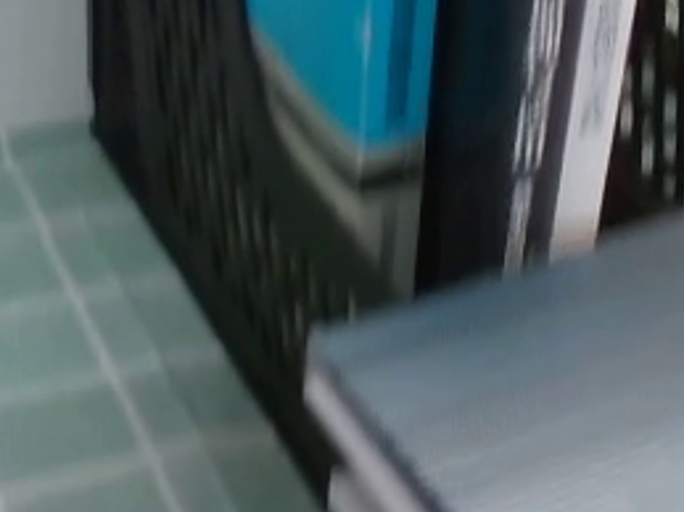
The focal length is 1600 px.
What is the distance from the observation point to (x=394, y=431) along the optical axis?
332mm

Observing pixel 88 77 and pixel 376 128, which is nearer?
pixel 376 128

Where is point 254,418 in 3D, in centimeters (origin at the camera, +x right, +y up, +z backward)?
(-2.6, -4.8, -47.5)

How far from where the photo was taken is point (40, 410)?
0.47 metres

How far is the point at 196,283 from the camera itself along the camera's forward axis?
1.623ft

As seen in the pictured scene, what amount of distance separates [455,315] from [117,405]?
0.491 ft

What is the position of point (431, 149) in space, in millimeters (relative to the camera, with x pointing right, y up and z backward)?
(21, 25, -382)

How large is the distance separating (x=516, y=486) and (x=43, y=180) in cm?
27.6

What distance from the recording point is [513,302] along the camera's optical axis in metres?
0.36

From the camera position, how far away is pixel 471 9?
35.4cm

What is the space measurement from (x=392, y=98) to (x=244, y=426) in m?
0.14

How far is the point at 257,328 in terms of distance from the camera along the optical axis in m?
0.45

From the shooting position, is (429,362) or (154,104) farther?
(154,104)

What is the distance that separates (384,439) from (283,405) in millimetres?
122

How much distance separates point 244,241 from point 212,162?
26mm

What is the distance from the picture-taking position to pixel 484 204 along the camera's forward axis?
1.223 ft

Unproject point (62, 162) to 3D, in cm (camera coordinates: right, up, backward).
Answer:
(-9.9, 3.3, -55.8)

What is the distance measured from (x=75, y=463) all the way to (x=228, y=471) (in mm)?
44

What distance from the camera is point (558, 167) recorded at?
1.205 feet

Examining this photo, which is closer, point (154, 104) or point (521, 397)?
point (521, 397)

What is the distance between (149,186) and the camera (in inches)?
20.21
